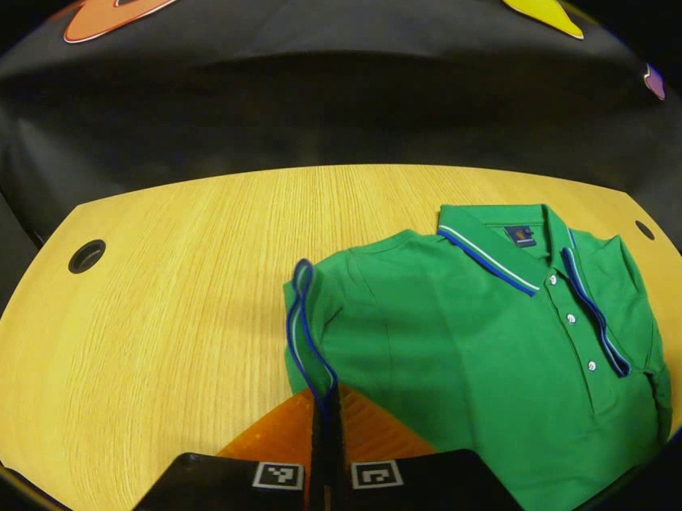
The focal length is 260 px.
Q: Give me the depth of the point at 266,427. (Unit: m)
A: 0.085 m
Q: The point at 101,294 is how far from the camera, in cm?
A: 14.8 cm
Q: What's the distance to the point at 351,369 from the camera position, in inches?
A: 5.3 in
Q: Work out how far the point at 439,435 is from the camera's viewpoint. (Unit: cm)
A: 10.6 cm
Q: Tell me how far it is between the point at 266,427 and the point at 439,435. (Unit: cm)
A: 9.9 cm
